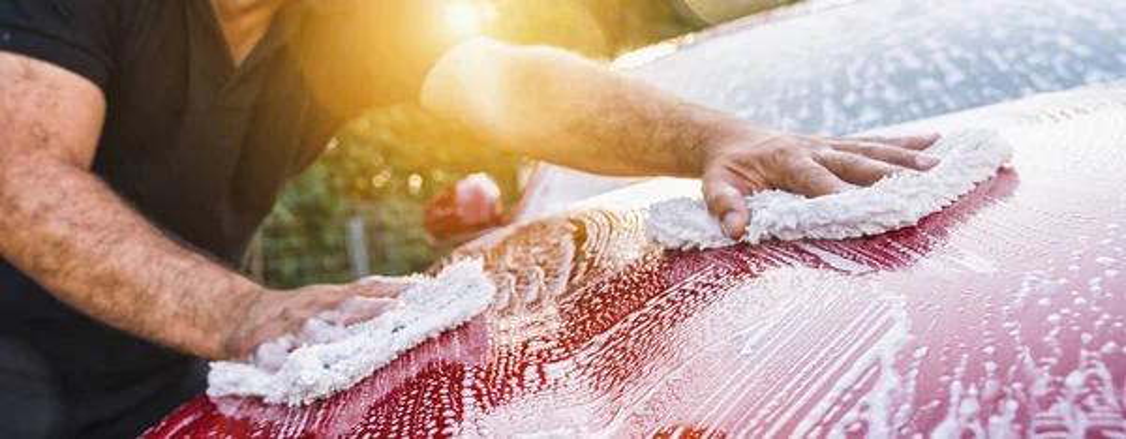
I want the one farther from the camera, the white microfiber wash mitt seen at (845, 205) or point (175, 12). Point (175, 12) sits farther back.
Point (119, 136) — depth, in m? 1.376 metres, roughly.
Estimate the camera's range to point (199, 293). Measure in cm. It's about 111.1 centimetres away.
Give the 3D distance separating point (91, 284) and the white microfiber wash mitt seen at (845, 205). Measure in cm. roughly 59.5 centimetres
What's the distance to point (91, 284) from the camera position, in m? About 1.125 metres from the camera.
